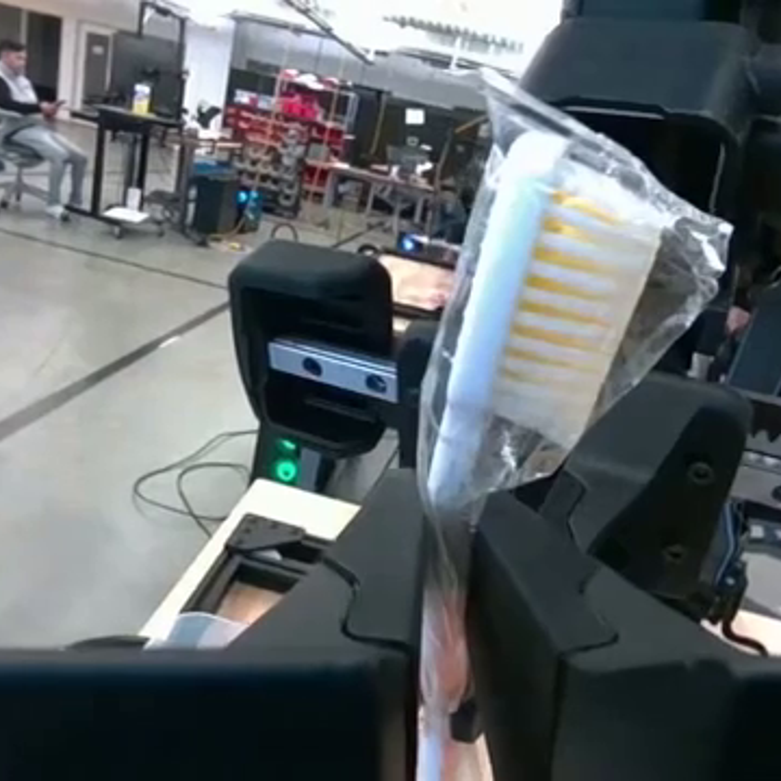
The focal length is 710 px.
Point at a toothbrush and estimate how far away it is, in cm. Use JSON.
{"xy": [567, 257], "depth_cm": 8.2}
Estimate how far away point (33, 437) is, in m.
2.499
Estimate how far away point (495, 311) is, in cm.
8.4
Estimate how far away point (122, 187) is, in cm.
551.6
